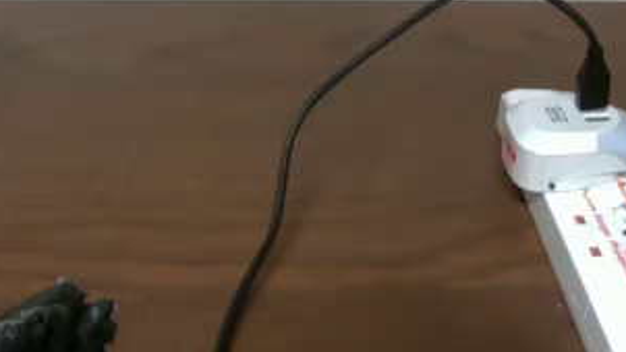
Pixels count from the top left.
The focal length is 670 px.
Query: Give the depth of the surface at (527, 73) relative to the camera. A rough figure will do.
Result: Around 50 cm
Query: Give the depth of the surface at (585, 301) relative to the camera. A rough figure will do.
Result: Around 29 cm
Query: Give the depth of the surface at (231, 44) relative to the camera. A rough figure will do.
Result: Around 55 cm
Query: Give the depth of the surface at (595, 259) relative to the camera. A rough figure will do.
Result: Around 31 cm
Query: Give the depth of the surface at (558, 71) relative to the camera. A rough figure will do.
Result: Around 50 cm
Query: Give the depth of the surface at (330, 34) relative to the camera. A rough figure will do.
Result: Around 56 cm
